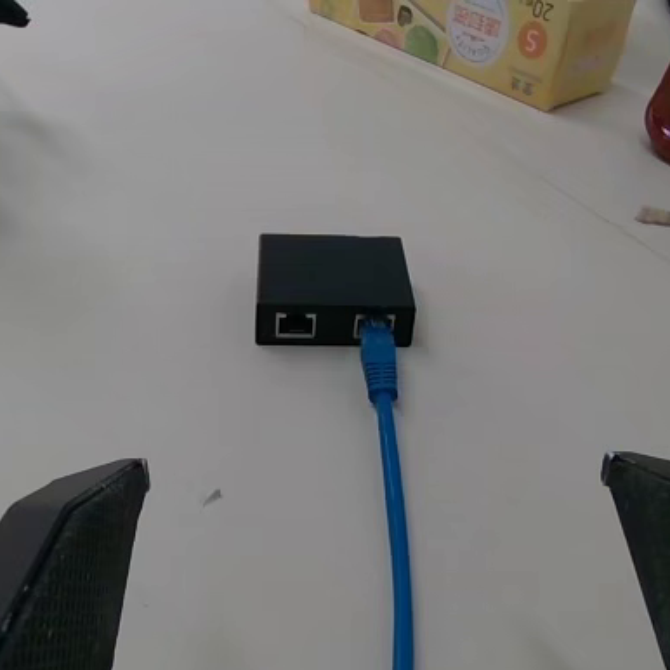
Set the gripper width for the small black box at (323, 282): how wide is it? Give it in cm. Round it. Just the number.
=> 5
